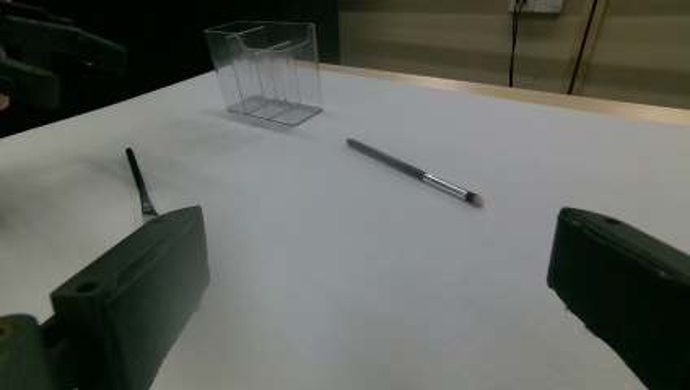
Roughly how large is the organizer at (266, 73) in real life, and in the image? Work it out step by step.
Real size ≈ 12.8 cm
Opposite edges: (259, 21), (269, 121)
Size in the image = √((269 - 259)² + (121 - 21)²) = 100 px
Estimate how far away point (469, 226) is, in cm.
24.3
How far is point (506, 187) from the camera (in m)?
0.277
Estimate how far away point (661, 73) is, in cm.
114.3
